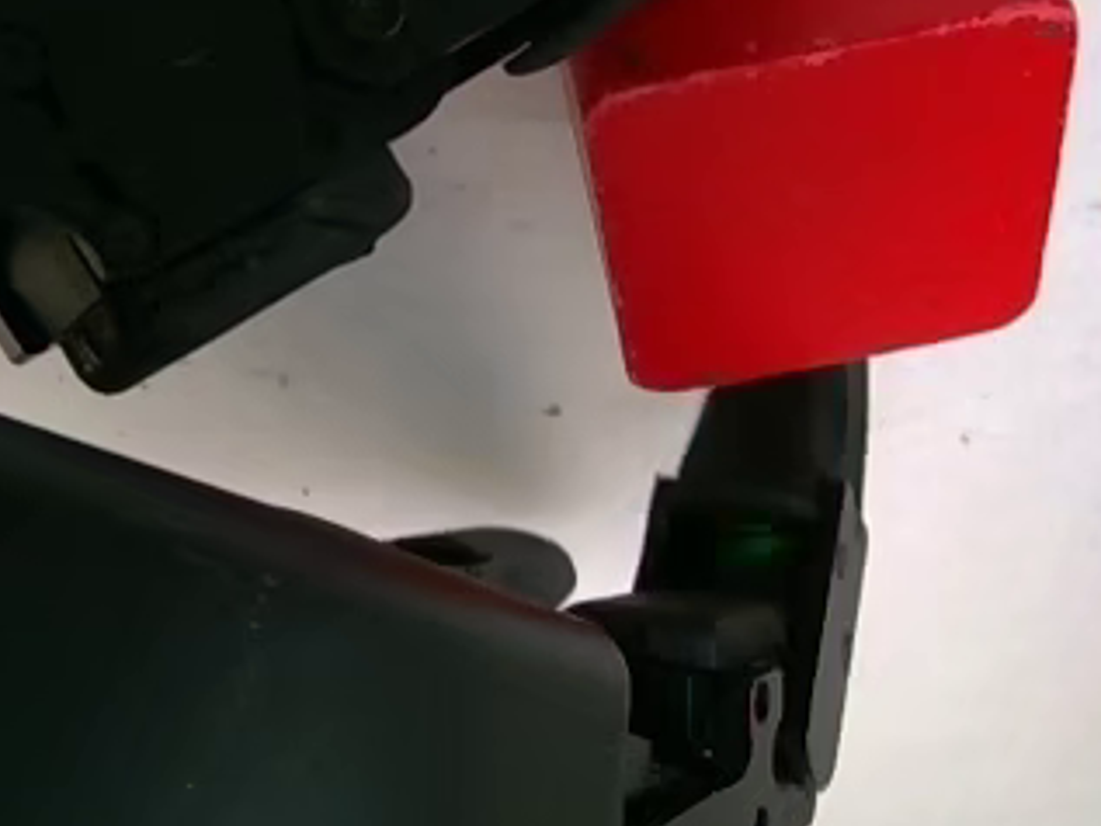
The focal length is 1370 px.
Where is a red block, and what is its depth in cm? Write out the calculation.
Position in the image: (821, 130)
Endpoints: (580, 116), (1074, 18)
Span in the image = sqrt((1074 - 580)^2 + (116 - 18)^2) = 504 px
Actual span ≈ 4.5 cm
Distance = focal length * actual span / span in the image = 1370 * 4.5 / 504 = 12.2 cm
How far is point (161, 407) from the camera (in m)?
0.224
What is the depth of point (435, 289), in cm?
21.1
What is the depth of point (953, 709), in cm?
35.2
